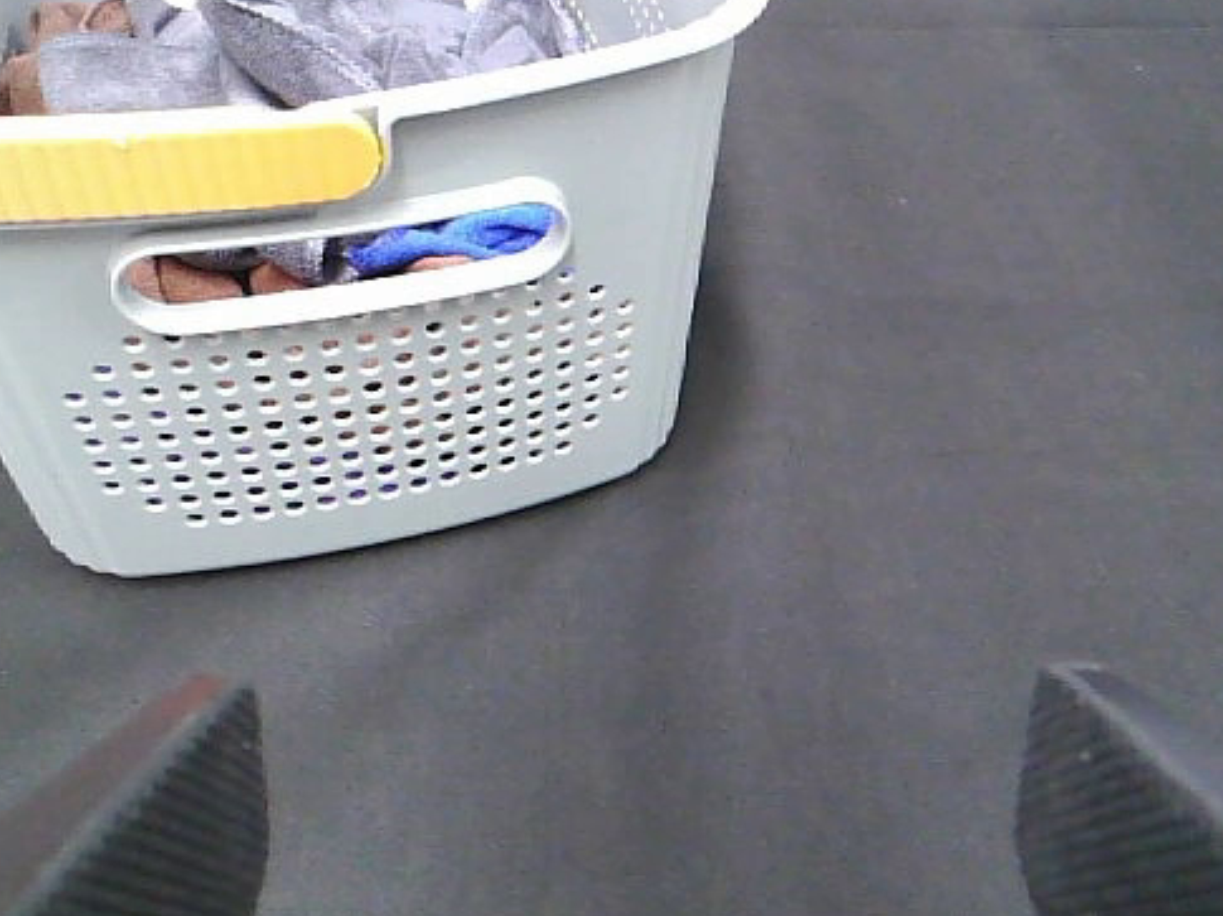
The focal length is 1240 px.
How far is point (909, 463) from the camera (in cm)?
48.6
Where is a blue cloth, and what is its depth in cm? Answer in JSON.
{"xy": [498, 233], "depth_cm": 46.2}
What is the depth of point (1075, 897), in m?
0.109
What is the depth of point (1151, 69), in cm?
69.5
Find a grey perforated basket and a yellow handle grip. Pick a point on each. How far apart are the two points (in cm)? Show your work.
Grey perforated basket: pixel (255, 430), depth: about 37.9 cm
Yellow handle grip: pixel (195, 160), depth: about 29.3 cm
Offset across the image: about 6.4 cm
Depth offset = 37.9 - 29.3 = 8.6 cm
Total distance = sqrt(offset across the image^2 + depth offset^2) = sqrt(6.4^2 + 8.6^2) = 10.7 cm
